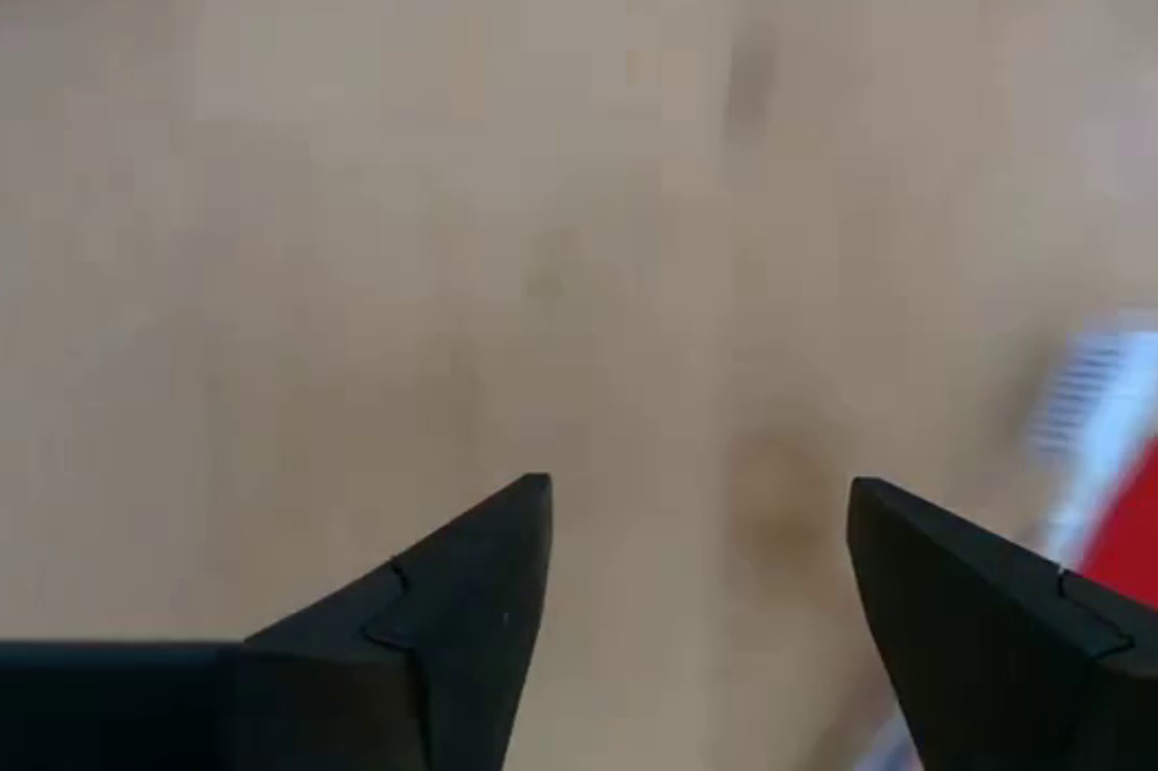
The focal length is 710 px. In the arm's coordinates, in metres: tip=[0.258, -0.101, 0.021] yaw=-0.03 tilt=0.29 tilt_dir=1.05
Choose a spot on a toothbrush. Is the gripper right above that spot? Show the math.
Toothbrush: pixel (1112, 385)
Spot straight below the gripper: (664, 467)
Gap right in the image: about 0.085 m
Gap up in the image: about 0.017 m
Image right, in the arm's axes = (cos(yaw), sin(yaw)) = (cos(-0.03), sin(-0.03)) = (1.000, -0.030)
Image up, in the arm's axes = (-sin(yaw), cos(yaw)) = (0.030, 1.000)
Move = gap right * image right + gap up * image up = 0.085 * (1.000, -0.030) + 0.017 * (0.030, 1.000) = (0.086, 0.014) m
Goal = tip + move = (0.258, -0.101) + (0.086, 0.014) = (0.344, -0.087) m
Length of the move = sqrt(0.086^2 + 0.014^2) = 0.087 m
Lined up (within 0.02 m)? 0.087 >= 0.02, so no
